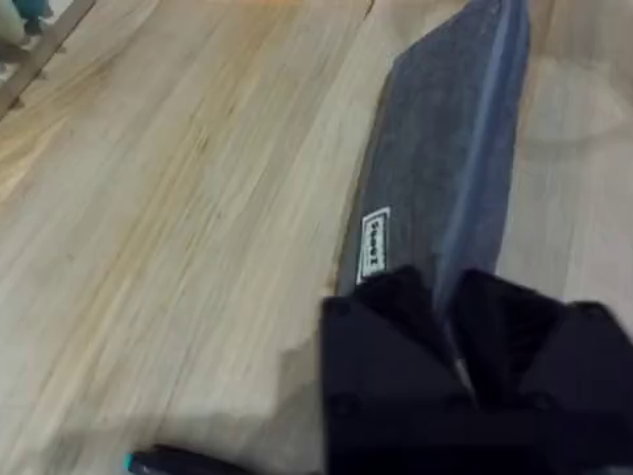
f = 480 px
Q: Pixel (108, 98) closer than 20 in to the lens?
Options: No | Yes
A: Yes
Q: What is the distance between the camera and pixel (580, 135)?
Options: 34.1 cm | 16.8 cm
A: 34.1 cm
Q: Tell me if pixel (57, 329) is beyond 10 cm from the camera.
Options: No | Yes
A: Yes
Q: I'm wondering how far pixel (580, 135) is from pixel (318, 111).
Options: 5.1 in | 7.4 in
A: 7.4 in
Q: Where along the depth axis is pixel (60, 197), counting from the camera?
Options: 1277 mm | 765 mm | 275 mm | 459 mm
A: 275 mm
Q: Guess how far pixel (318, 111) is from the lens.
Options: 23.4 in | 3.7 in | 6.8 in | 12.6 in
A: 12.6 in
